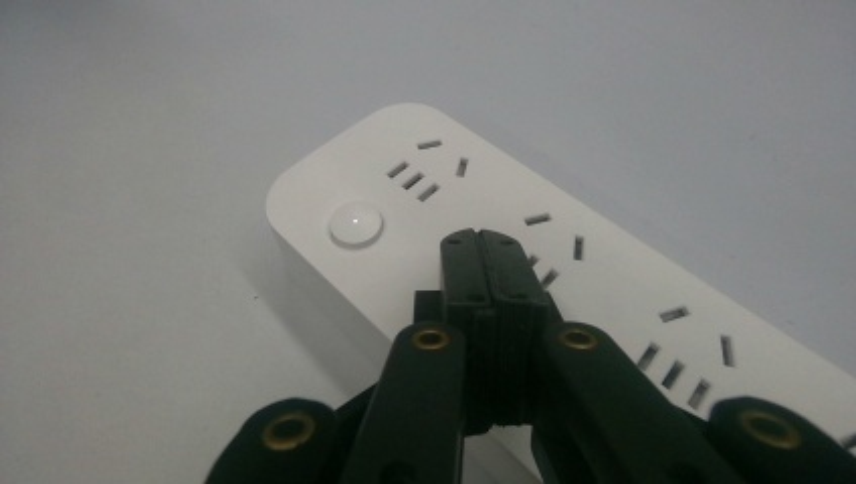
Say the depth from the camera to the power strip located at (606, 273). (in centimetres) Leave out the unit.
11.8
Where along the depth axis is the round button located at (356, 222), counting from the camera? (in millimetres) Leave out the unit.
124
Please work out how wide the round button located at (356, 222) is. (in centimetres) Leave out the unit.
1.5
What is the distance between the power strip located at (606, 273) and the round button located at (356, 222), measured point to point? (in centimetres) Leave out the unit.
7.0
